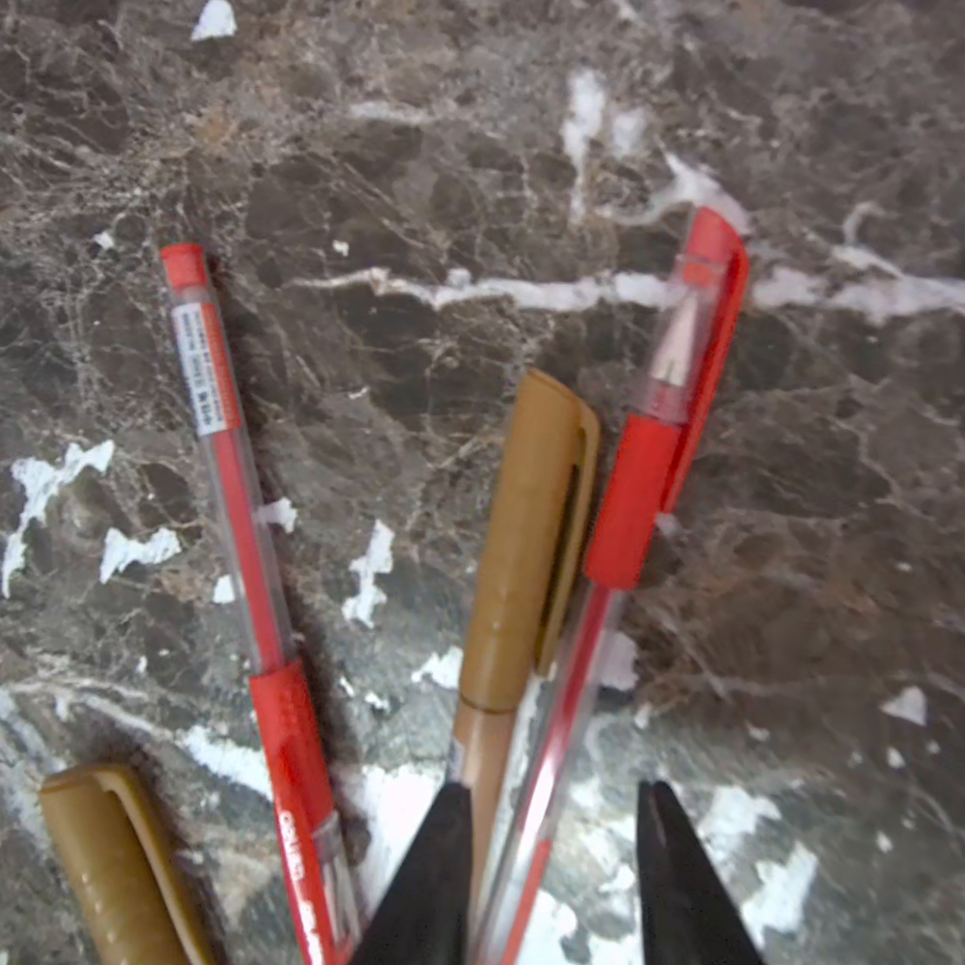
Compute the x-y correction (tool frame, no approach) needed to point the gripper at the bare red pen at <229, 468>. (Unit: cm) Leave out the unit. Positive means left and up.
(6.4, 1.5)
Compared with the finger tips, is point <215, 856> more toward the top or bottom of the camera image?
bottom
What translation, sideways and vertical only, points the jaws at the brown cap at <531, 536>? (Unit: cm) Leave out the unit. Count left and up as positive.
(0.2, 1.3)
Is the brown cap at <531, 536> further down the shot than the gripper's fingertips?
no
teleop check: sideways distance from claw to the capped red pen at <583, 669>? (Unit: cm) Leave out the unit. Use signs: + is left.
-0.8
